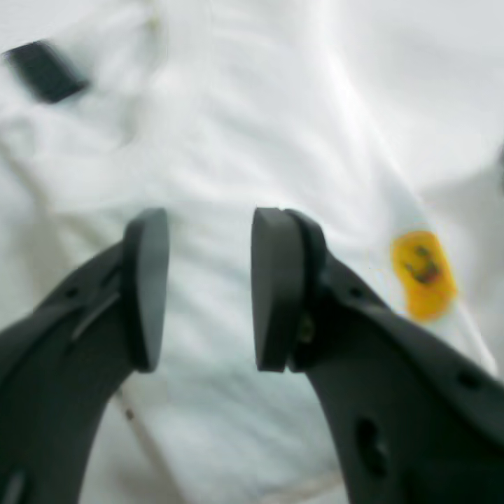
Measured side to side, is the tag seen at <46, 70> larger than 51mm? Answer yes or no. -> No.
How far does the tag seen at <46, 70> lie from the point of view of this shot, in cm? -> 20.8cm.
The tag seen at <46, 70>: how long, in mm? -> 41mm.
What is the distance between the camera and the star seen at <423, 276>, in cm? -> 20.6cm.
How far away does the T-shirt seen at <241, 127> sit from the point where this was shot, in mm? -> 208mm.
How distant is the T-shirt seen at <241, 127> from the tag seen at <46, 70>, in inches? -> 4.4in.
